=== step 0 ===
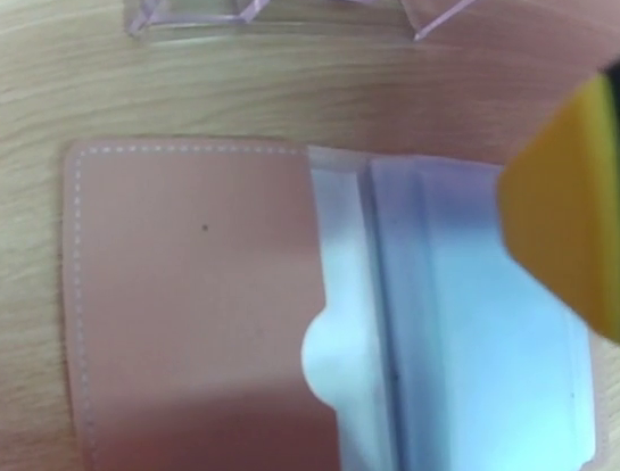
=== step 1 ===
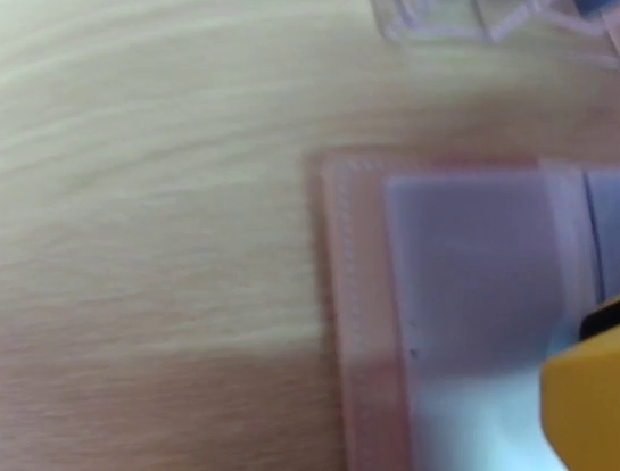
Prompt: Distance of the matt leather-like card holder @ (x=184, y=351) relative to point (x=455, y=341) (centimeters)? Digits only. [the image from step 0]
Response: 6.6

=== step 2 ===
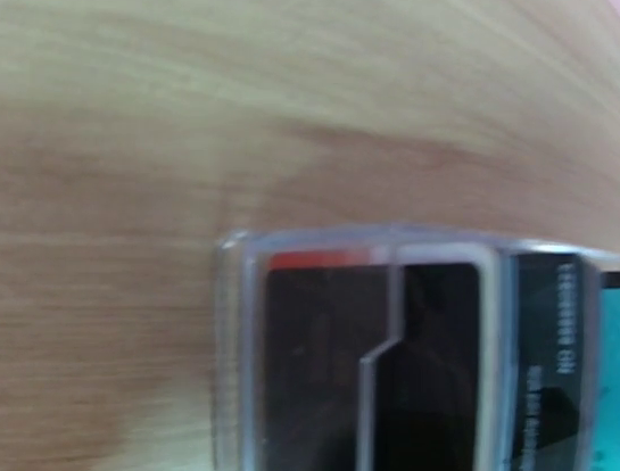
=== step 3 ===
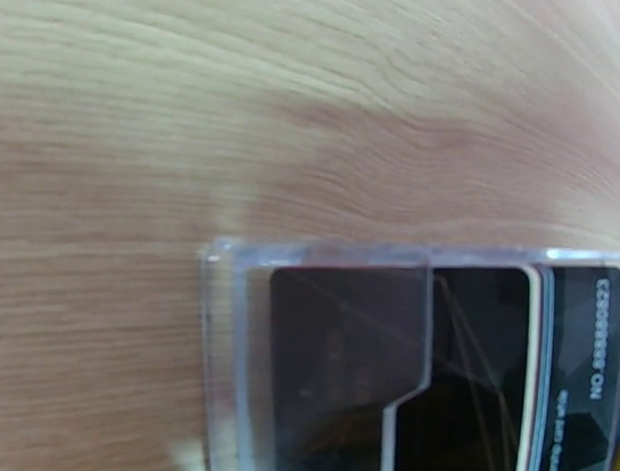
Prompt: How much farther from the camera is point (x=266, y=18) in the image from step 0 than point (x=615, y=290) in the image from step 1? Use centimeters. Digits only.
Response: 2.1

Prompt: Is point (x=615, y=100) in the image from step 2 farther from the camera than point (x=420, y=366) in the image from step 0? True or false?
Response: true

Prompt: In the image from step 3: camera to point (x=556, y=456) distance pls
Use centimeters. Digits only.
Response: 8.6

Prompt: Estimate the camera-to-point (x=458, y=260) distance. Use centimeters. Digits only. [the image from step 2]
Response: 9.6

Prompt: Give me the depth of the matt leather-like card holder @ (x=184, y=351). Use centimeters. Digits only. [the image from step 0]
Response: 10.2

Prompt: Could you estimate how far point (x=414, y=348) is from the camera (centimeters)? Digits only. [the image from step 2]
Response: 9.7

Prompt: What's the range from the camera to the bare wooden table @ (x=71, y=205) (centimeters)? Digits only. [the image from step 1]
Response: 11.1

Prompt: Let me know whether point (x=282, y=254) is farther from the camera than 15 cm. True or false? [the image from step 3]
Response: false

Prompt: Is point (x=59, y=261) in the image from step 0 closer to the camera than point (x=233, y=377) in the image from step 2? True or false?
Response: true

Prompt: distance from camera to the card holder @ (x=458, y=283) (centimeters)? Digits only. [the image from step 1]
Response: 11.4

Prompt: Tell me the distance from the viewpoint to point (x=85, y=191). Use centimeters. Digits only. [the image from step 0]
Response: 10.5

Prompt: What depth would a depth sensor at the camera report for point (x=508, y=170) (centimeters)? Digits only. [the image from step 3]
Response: 18.7

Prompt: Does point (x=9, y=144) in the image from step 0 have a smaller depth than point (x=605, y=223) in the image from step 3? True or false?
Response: true

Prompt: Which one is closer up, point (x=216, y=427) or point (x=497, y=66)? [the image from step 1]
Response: point (x=216, y=427)

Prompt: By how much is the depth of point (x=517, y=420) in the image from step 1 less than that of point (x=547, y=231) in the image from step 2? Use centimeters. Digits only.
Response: 12.0

